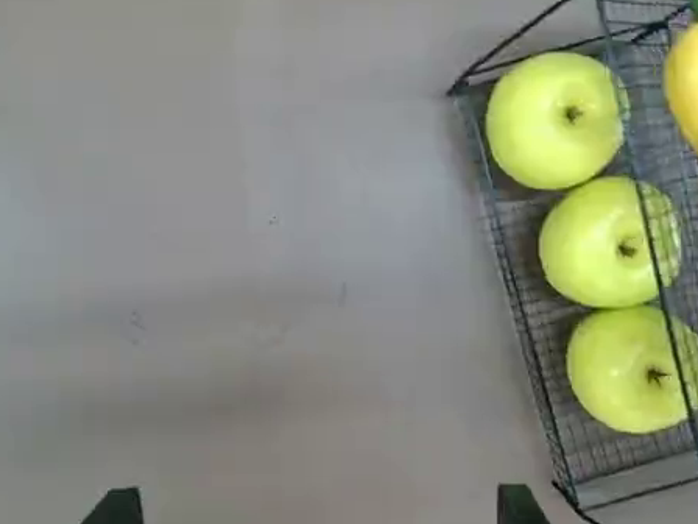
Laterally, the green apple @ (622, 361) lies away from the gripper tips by 221mm to the right.
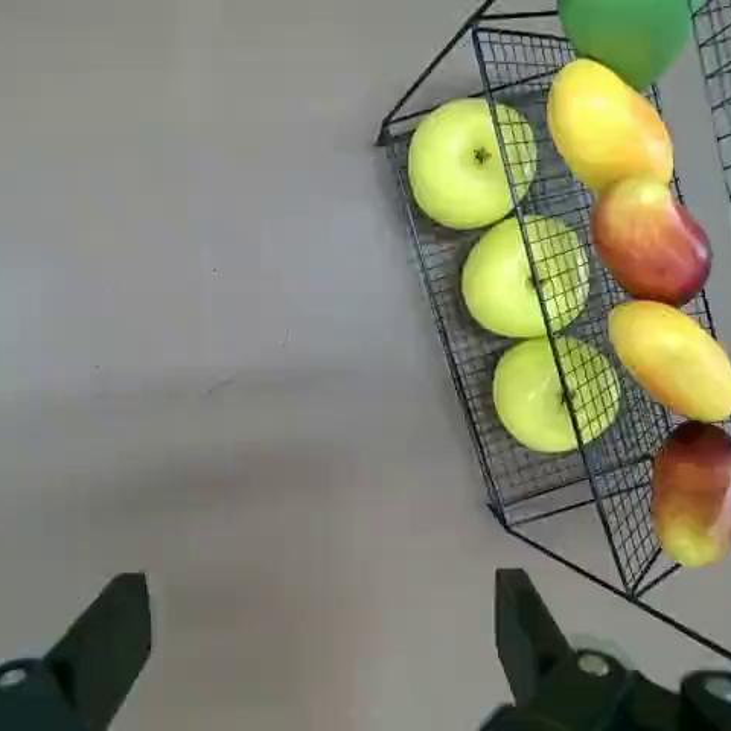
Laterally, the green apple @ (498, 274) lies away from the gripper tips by 125mm to the right.
